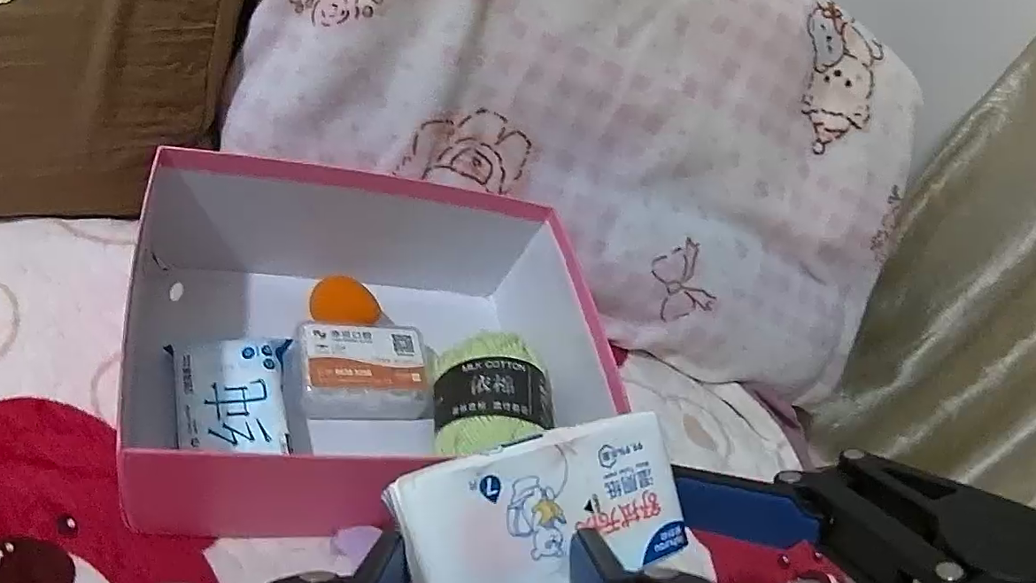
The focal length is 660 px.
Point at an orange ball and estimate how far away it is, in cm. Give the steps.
Location: (344, 300)
Endpoints: (309, 298), (377, 302)
Span in the image = √((377 − 309)² + (302 − 298)²) = 68 px
Real span ≈ 4.8 cm
Depth = focal length × real span / span in the image = 660 × 4.8 / 68 = 46.6 cm
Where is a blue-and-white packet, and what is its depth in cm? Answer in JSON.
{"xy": [230, 407], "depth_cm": 37.5}
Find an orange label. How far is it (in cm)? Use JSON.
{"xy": [363, 378], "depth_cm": 41.9}
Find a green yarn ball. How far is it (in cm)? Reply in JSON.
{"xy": [494, 400], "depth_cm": 40.3}
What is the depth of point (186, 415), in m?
0.364
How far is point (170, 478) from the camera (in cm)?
28.0
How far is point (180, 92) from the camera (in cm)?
39.9
